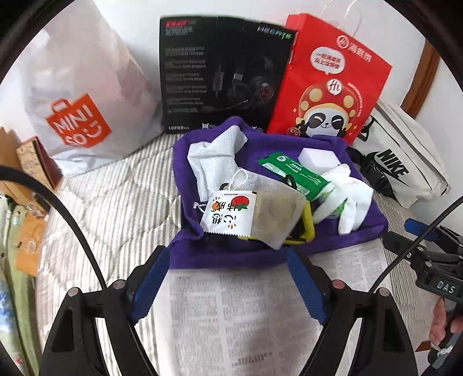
Robot gripper fingers open to 100 millimeters: is the flat white sachet at [228, 213] too wide to fit between them? Reply YES or NO.
NO
how far and which way, in camera directions (left/right, up/down, forward/back), is the crumpled white cloth at [214, 156] from the flat white sachet at [228, 213]?
left 19 millimeters, up 74 millimeters, forward 19 millimeters
